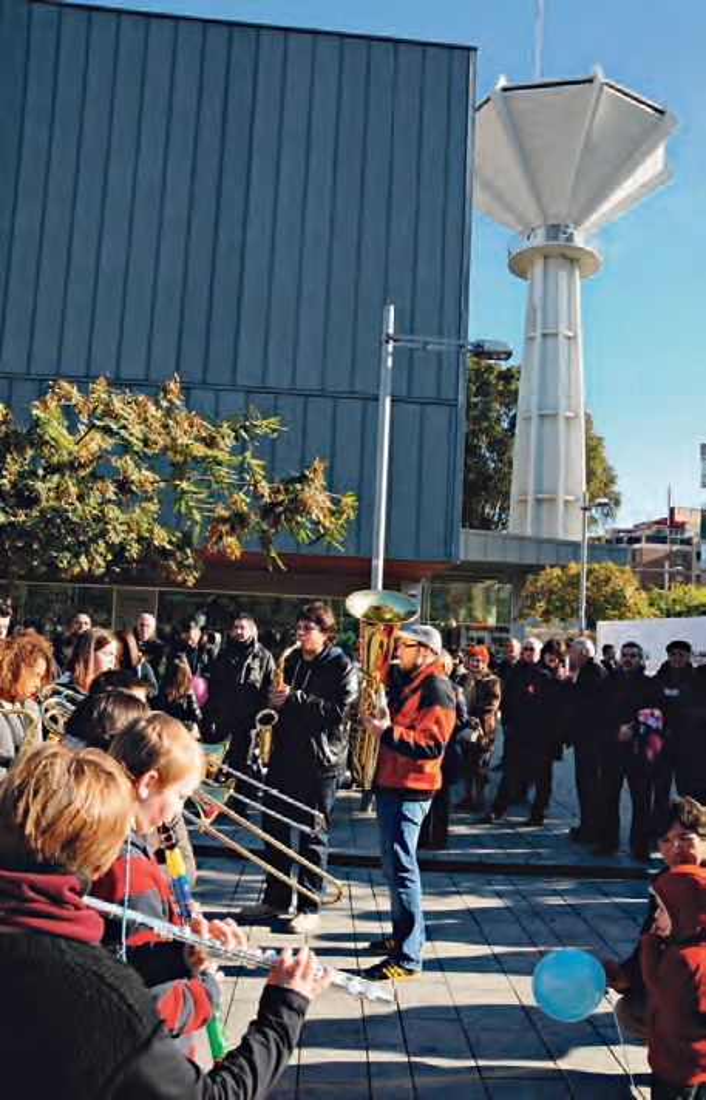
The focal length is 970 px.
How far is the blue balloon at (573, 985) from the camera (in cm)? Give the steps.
Edges: (531, 985), (606, 985)
Real size ≈ 26.0 cm
Apparent size = 606 − 531 = 75 px
Distance from the camera = focal length × real size ÷ apparent size = 970 × 26.0 ÷ 75 = 336.3 cm
